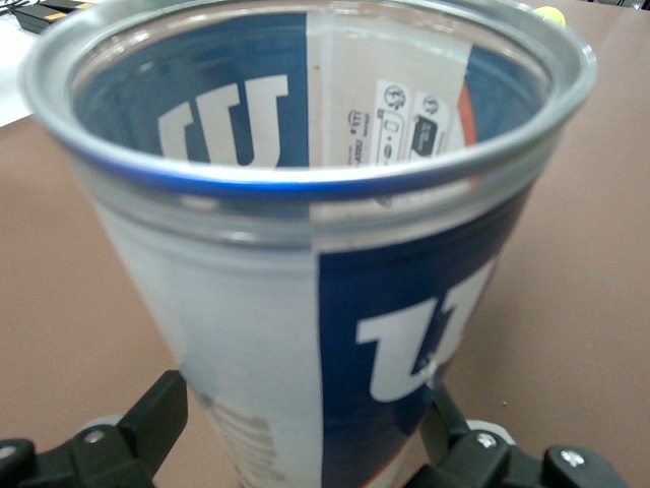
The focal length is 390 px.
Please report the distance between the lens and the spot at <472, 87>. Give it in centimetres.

13.0 cm.

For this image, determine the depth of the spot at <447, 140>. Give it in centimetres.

About 14.3 cm.

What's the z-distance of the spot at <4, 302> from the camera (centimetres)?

It's about 27.3 cm away.

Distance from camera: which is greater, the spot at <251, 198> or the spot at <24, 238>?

The spot at <24, 238> is more distant.

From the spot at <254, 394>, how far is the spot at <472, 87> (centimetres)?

~11.7 cm

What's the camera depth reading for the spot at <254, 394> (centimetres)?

I'd say 10.1 cm.

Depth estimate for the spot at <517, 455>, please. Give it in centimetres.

It's roughly 10.3 cm from the lens.

